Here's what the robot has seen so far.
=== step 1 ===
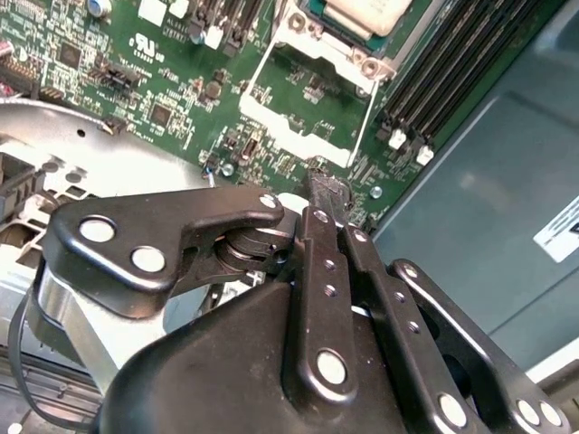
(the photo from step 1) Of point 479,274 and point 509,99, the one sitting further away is point 509,99.
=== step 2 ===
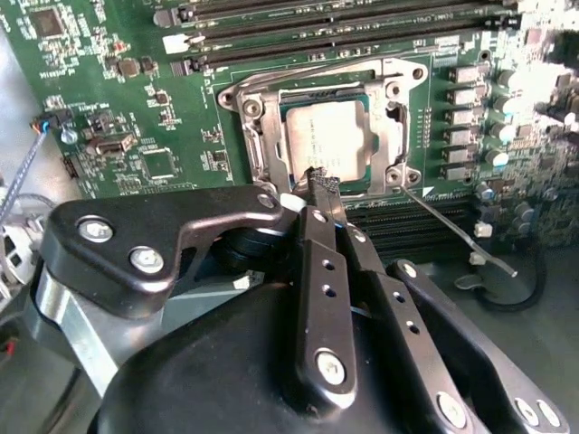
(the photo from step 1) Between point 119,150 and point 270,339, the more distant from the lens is point 119,150.
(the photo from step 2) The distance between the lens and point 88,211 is 3.0 inches.
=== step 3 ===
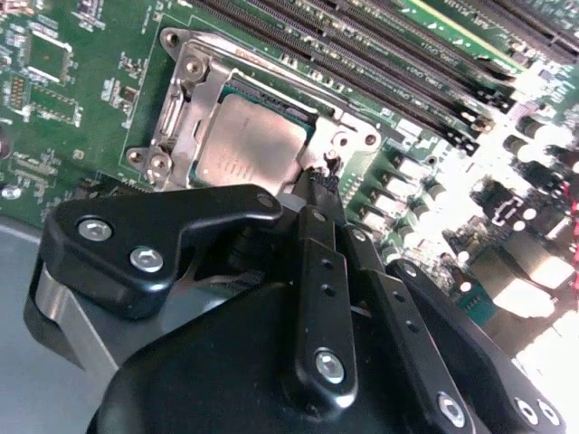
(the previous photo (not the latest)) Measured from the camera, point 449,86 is 7.0 inches away.
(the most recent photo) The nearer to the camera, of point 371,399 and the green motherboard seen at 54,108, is point 371,399.
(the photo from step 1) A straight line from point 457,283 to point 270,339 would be 5.0 inches long.
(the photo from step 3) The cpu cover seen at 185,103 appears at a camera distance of 5.9 inches.
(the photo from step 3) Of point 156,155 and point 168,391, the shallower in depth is point 168,391.
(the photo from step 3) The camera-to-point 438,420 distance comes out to 2.4 inches.
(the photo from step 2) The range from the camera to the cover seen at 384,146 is 6.9 inches.
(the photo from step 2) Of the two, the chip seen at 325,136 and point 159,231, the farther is the chip seen at 325,136.
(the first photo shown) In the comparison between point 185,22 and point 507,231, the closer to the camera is point 507,231.
